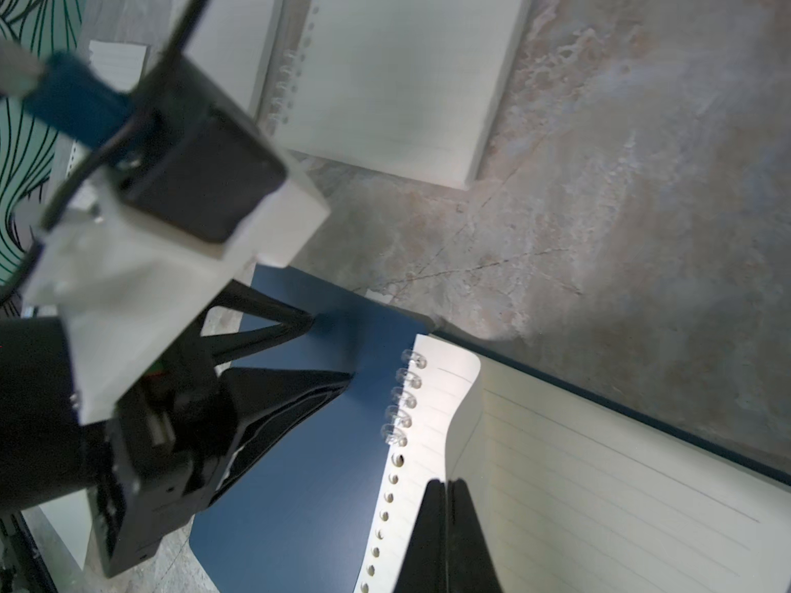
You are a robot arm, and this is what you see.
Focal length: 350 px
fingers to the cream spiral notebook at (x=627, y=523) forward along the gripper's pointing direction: 2.2 centimeters
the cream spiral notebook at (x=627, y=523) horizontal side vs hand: right
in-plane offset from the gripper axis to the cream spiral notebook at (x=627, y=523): right 7.3 centimeters; down 4.3 centimeters
